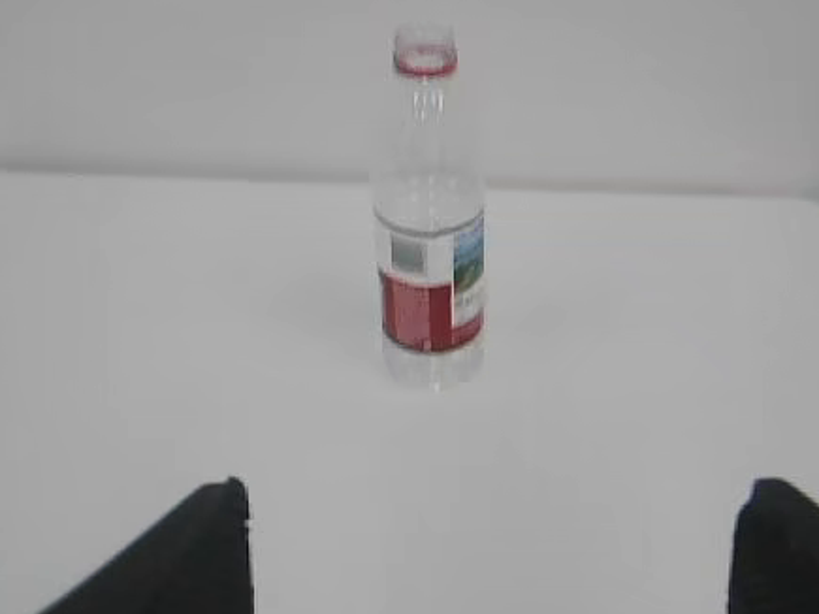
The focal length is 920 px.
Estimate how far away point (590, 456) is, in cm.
52.7
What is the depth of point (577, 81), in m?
0.697
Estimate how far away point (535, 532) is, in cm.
48.5
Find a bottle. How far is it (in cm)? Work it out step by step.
Location: (428, 193)
Edge pixels: (376, 208), (483, 206)
Span in pixels = sqrt((483 - 376)^2 + (208 - 206)^2) = 107 px
True span: about 5.7 cm
Depth = focal length * true span / span in pixels = 920 * 5.7 / 107 = 49.0 cm
